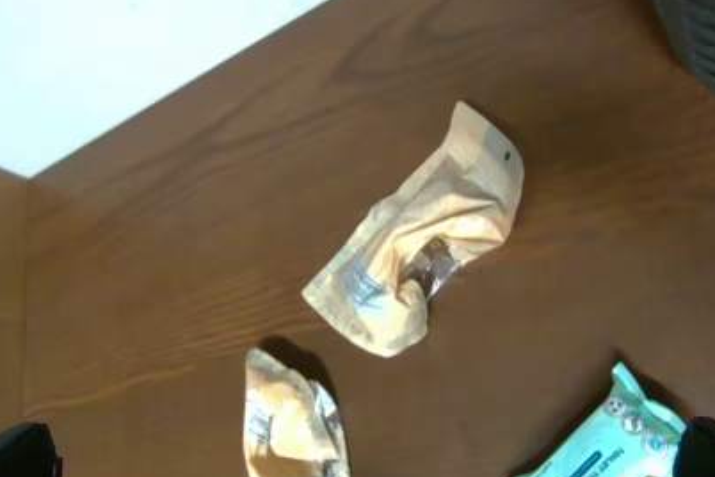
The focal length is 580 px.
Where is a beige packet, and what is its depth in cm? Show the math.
Position in the image: (438, 223)
Opposite edges: (346, 335), (508, 139)
Size in the image = √((508 − 346)² + (335 − 139)²) = 254 px
Real size ≈ 20.5 cm
Distance from the camera = focal length × real size / size in the image = 580 × 20.5 / 254 = 46.8 cm
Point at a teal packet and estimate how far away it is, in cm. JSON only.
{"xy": [619, 451], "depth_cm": 35.2}
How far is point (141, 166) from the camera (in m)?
0.73
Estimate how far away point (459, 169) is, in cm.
49.1
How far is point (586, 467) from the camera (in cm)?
36.0
